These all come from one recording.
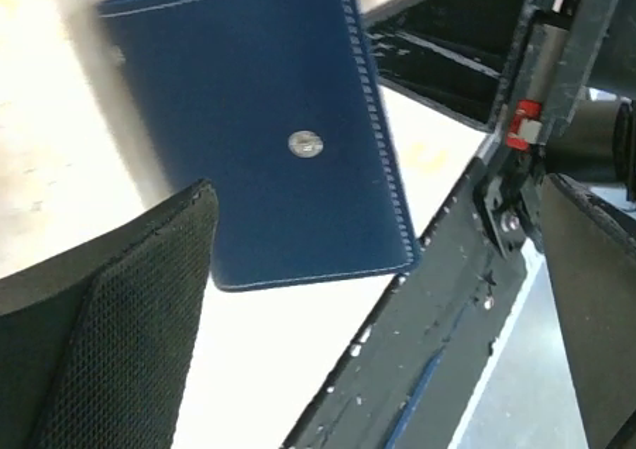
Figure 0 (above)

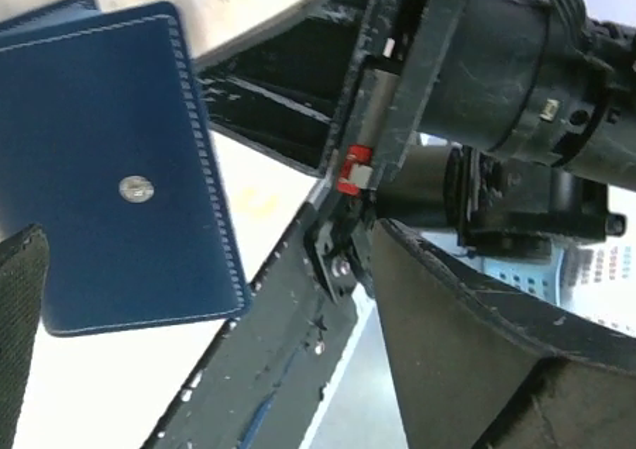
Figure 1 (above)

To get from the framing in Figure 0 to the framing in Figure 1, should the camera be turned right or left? Right
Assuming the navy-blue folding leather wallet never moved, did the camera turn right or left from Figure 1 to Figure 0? Left
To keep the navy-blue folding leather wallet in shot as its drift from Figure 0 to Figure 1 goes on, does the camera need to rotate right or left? Left
